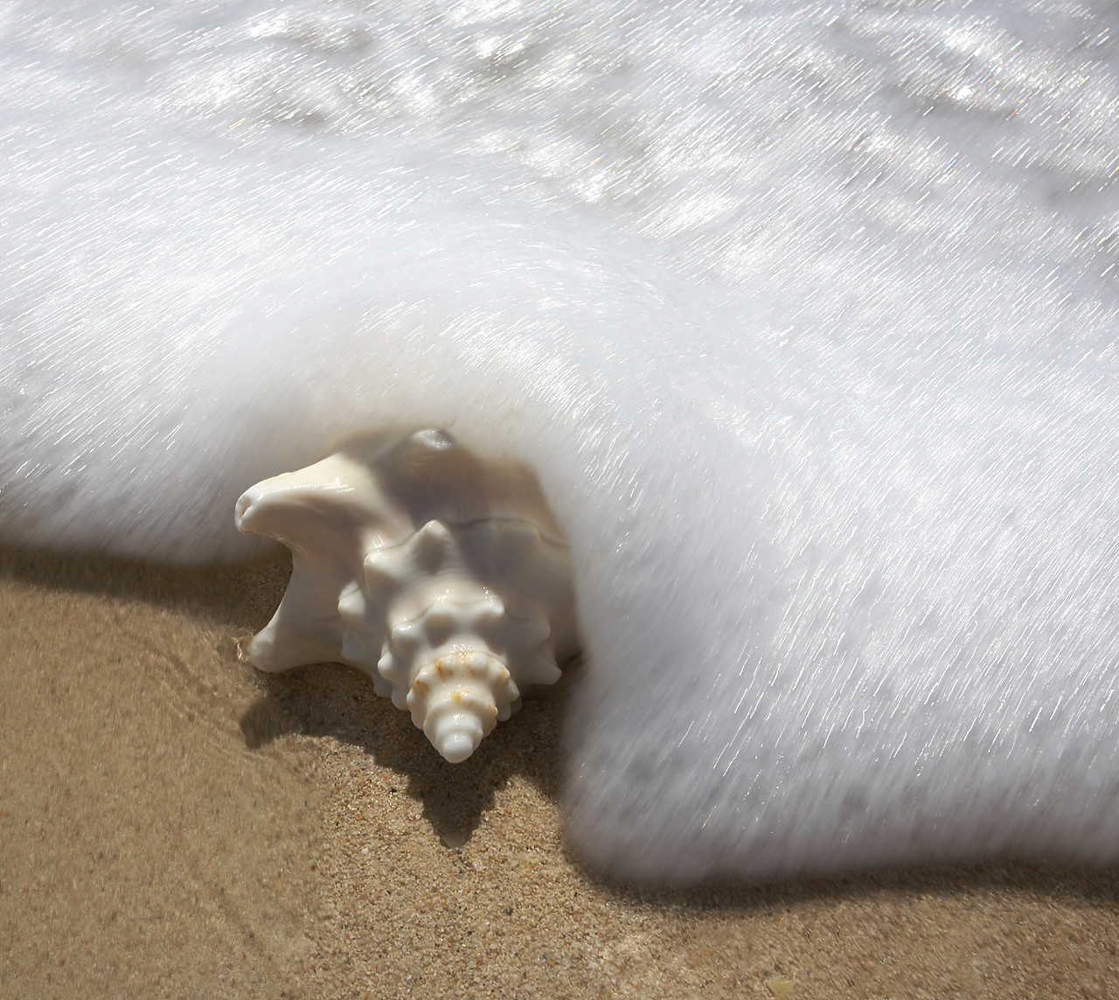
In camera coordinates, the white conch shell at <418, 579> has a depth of 45.3 cm.
